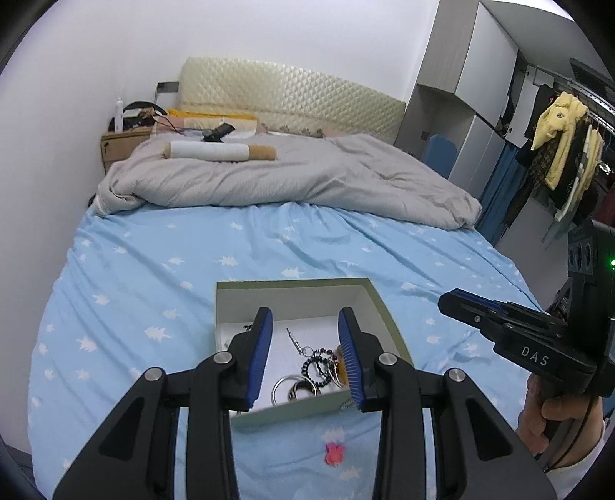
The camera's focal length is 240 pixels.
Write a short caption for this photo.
A gripper reaches toward an open box of jewelry-like items on a bed.
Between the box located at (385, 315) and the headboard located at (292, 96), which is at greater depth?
headboard
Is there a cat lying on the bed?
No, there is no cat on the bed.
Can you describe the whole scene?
This is a bedroom seen from above the foot of a bed, with black and blue gripper fingers in the foreground and a second gripper held by a hand on the right. An open box with rings and beads in it sits on a light blue sheet with a white star-like pattern, and a grey blanket is bunched up near the padded headboard. Clothes hang on the right beside grey cabinets.
